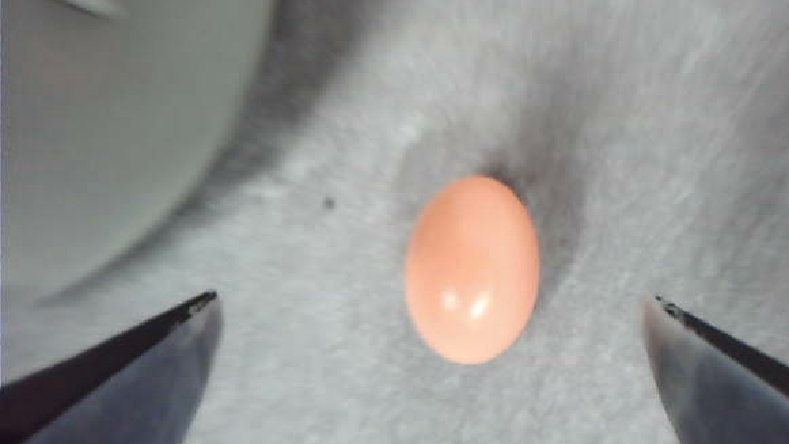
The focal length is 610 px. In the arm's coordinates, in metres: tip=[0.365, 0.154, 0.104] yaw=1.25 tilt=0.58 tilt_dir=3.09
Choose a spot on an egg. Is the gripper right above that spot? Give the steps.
Egg: pixel (473, 269)
Where the gripper would land: (472, 308)
Gap right in the picture ≈ 0.000 m
Gap up in the picture ≈ 0.012 m
Picture right, in the arm's axes = (cos(yaw), sin(yaw)) = (cos(1.25), sin(1.25)) = (0.315, 0.949)
Picture up, in the arm's axes = (-sin(yaw), cos(yaw)) = (-0.949, 0.315)
Move = gap right * picture right + gap up * picture up = 0.000 * (0.315, 0.949) + 0.012 * (-0.949, 0.315) = (-0.011, 0.004) m
Target = tip + move = (0.365, 0.154) + (-0.011, 0.004) = (0.354, 0.158) m
Length of the move = sqrt((-0.011)^2 + 0.004^2) = 0.012 m
Lined up (within 0.02 m)? 0.012 < 0.02, so yes
